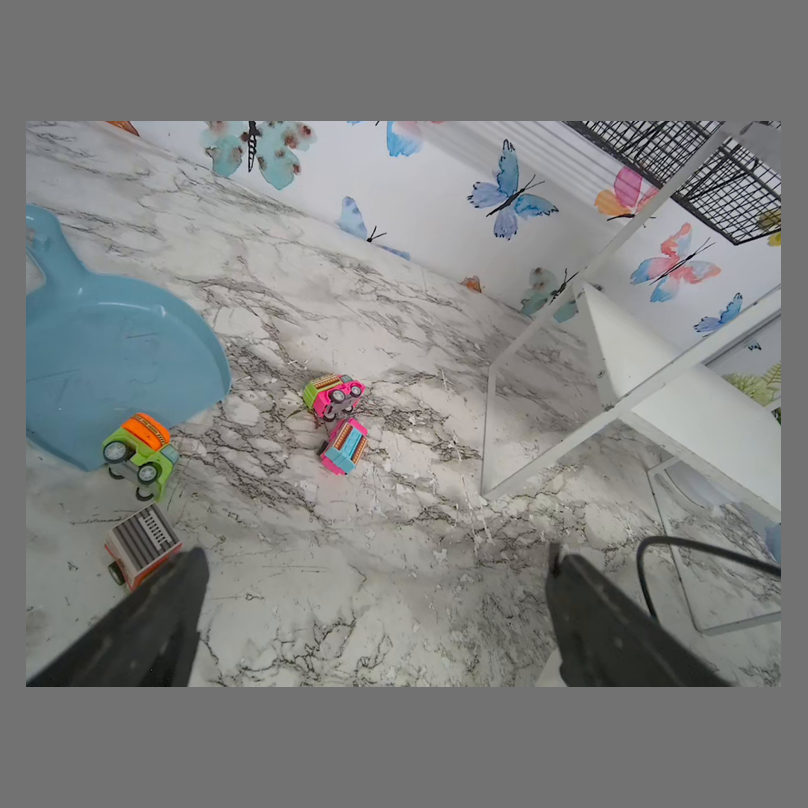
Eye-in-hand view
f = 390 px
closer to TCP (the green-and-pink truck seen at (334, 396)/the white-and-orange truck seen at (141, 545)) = The white-and-orange truck
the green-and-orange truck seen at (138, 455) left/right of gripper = Left
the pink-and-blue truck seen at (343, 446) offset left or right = 25 millimeters to the left
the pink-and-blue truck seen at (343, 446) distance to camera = 308 millimeters
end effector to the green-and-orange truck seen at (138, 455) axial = 125 millimeters
